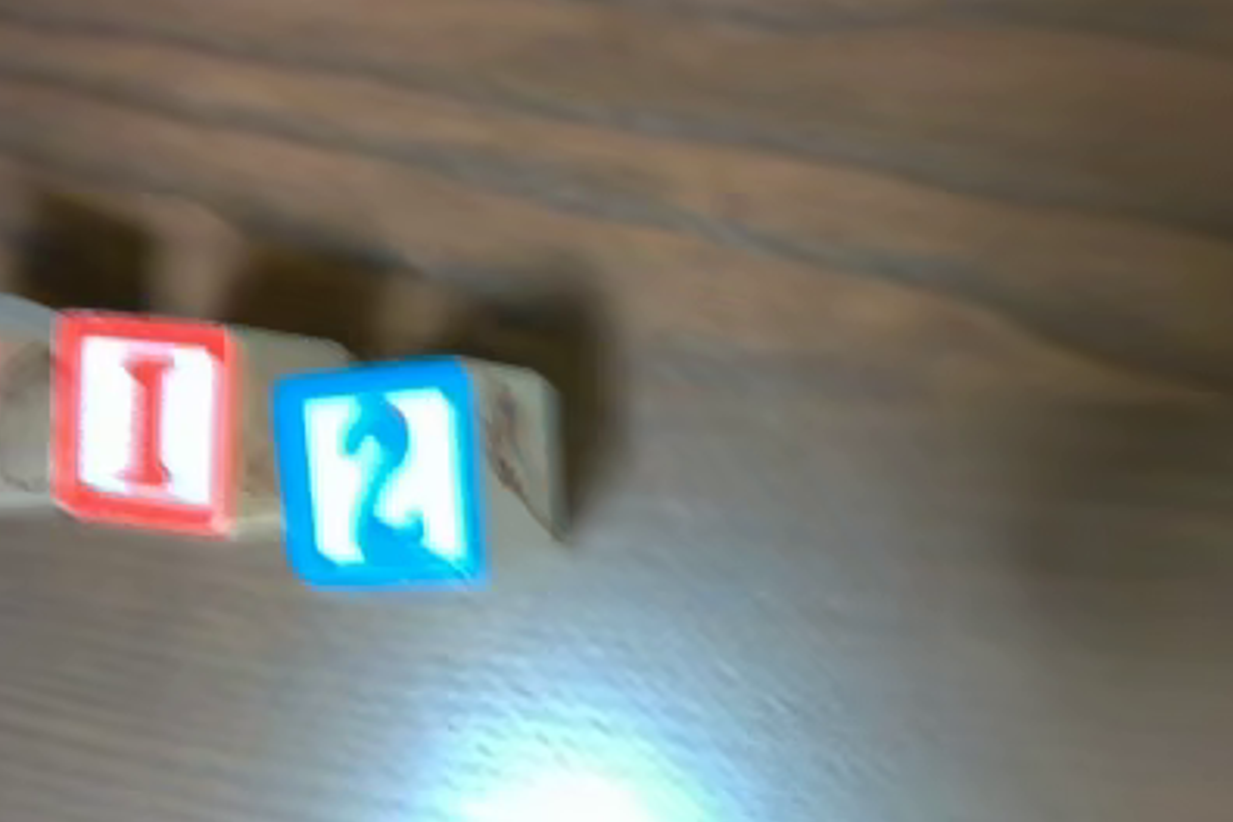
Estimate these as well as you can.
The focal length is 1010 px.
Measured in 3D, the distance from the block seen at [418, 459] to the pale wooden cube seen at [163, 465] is 0.041 m.
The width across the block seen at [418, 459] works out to 0.041 m.
